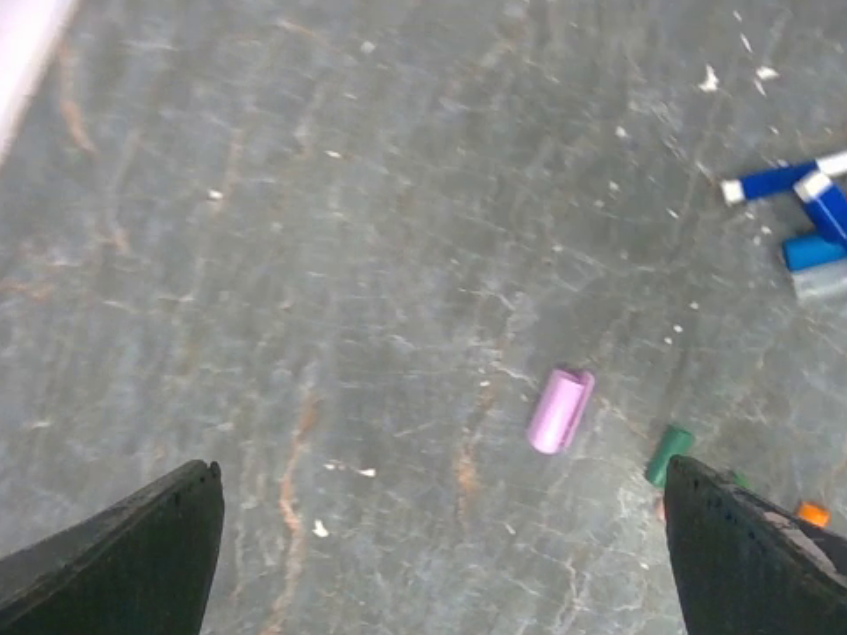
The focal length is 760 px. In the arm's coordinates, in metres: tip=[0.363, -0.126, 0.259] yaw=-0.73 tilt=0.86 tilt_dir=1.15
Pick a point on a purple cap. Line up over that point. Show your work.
Purple cap: pixel (570, 385)
Going straight down, the gripper lands at: (608, 379)
Error right in the image: about -0.016 m
Error up in the image: about -0.002 m
Image right, in the arm's axes = (cos(yaw), sin(yaw)) = (cos(-0.73), sin(-0.73)) = (0.745, -0.667)
Image up, in the arm's axes = (-sin(yaw), cos(yaw)) = (0.667, 0.745)
Move = error right * image right + error up * image up = -0.016 * (0.745, -0.667) + (-0.002) * (0.667, 0.745) = (-0.013, 0.009) m
New position = tip + move = (0.363, -0.126) + (-0.013, 0.009) = (0.350, -0.117) m
Distance to move = sqrt((-0.013)^2 + 0.009^2) = 0.016 m
Already lined up (within 0.02 m)? 0.016 < 0.02, so yes
